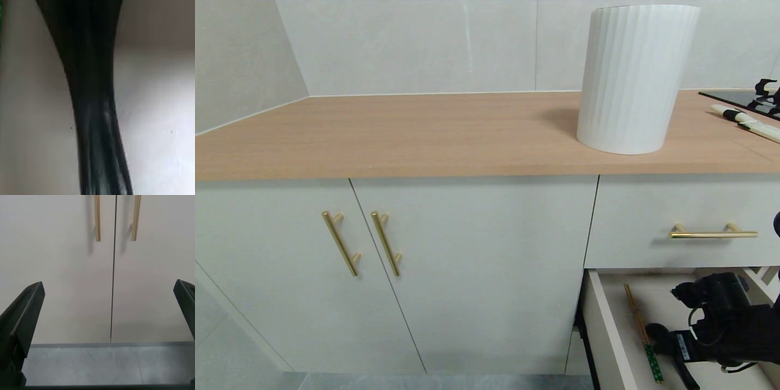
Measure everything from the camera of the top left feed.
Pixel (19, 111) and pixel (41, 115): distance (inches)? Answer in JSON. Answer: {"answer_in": 0.4}
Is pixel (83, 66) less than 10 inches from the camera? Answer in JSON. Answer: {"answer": true}
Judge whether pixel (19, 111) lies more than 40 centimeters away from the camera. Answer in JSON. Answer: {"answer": false}
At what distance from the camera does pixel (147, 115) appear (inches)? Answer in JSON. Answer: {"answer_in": 6.7}
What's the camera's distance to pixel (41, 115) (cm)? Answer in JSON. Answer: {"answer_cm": 16.9}
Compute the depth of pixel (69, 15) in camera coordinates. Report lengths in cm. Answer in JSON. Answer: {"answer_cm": 11.7}
